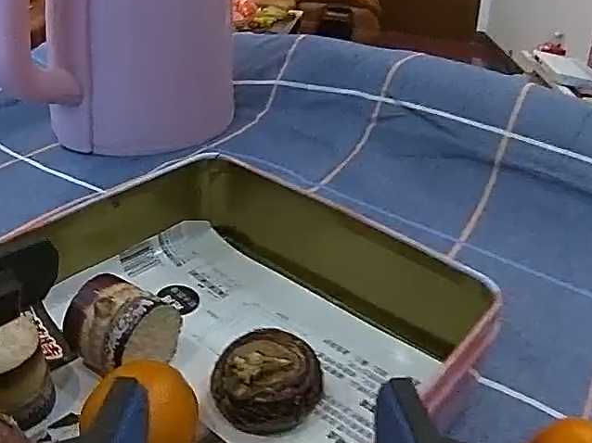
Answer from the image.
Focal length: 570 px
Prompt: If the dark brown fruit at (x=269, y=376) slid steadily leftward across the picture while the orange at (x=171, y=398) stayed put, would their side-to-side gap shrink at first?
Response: yes

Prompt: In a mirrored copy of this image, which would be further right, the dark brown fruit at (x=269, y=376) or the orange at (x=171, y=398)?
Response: the orange

